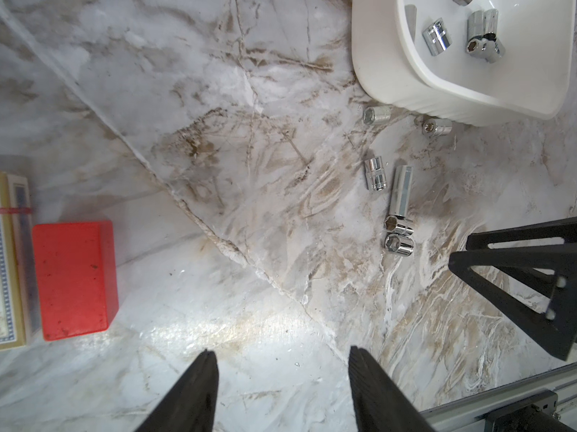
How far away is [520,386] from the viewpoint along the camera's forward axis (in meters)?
0.37

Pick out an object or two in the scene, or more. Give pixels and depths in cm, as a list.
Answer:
- red block (73,281): 12.4 cm
- white storage box (383,56): 18.5 cm

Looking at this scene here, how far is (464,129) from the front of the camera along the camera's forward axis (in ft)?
0.97

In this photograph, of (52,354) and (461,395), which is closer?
(52,354)

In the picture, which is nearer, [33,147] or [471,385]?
[33,147]

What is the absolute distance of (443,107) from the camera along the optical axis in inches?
8.72

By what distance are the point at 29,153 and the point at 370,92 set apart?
0.811 feet

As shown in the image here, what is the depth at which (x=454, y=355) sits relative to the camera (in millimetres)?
307

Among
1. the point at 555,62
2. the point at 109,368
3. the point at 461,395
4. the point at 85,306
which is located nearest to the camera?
the point at 85,306

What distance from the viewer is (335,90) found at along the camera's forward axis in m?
0.22

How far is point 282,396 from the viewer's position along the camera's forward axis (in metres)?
0.21

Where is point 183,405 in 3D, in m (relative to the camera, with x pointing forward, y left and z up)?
(0.065, 0.029, -0.049)

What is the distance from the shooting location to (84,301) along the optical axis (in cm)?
12.6

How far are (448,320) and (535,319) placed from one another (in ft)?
0.52

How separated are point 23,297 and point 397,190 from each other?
0.28 meters

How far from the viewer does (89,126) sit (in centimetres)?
14.9

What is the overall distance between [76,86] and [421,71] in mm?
220

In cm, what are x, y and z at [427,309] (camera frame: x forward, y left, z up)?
(28.2, -16.1, -10.2)
